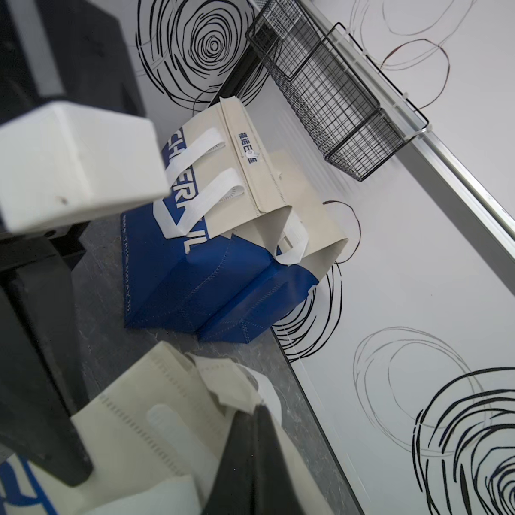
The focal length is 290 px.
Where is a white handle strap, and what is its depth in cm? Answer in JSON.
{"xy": [226, 186], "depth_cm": 29.6}
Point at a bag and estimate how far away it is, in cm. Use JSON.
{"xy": [189, 263], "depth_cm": 31.0}
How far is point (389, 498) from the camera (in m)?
0.509
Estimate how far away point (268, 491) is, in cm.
6.1
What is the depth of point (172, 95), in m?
0.668
